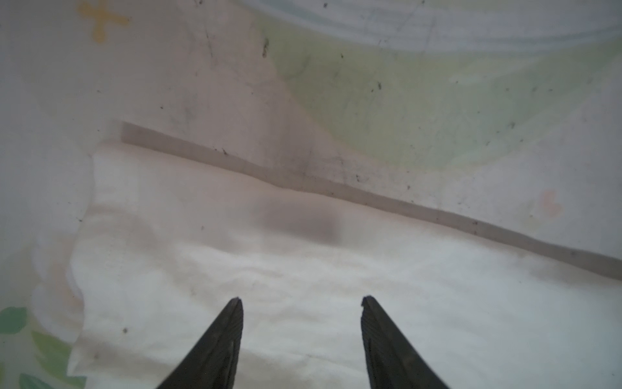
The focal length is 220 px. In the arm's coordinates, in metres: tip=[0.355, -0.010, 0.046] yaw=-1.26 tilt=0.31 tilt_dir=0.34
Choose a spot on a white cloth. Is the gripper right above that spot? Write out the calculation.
White cloth: at (193, 235)
Spot straight below the gripper: (302, 272)
Gap right in the image: about -0.061 m
Gap up in the image: about 0.022 m
Image right, in the arm's axes = (cos(yaw), sin(yaw)) = (cos(-1.26), sin(-1.26)) = (0.306, -0.952)
Image up, in the arm's axes = (-sin(yaw), cos(yaw)) = (0.952, 0.306)
Move = gap right * image right + gap up * image up = -0.061 * (0.306, -0.952) + 0.022 * (0.952, 0.306) = (0.002, 0.065) m
New position = tip + move = (0.355, -0.010) + (0.002, 0.065) = (0.357, 0.055) m
Distance to move = sqrt(0.002^2 + 0.065^2) = 0.065 m
Lined up (within 0.02 m)? 0.065 >= 0.02, so no
